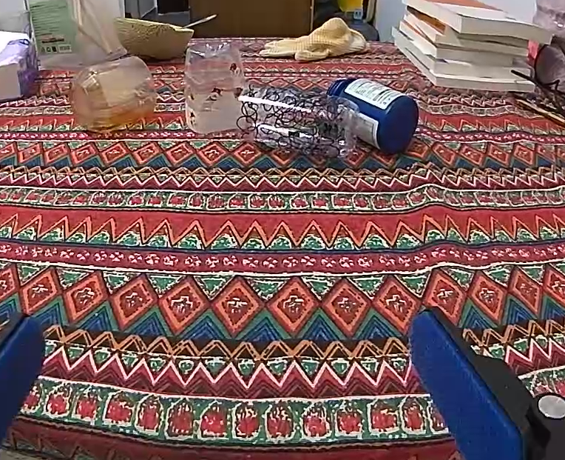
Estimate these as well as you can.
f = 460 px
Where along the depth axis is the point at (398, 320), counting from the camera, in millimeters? 288 mm
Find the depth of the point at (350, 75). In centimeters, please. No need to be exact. 67 cm
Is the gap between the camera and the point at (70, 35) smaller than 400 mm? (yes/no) No
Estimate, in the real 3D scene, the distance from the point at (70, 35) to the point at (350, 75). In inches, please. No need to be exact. 19 in
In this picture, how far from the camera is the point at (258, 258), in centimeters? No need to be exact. 34 cm
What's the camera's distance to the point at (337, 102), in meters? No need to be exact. 0.42 m
